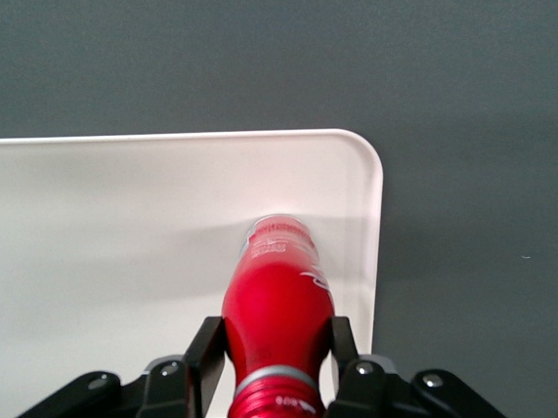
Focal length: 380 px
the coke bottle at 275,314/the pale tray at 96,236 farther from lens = pale tray
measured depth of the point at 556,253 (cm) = 29.5
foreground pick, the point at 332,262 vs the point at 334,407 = point at 334,407
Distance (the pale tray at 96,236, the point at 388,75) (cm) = 22.9
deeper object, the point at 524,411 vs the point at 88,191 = point at 524,411
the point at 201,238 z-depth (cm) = 27.5
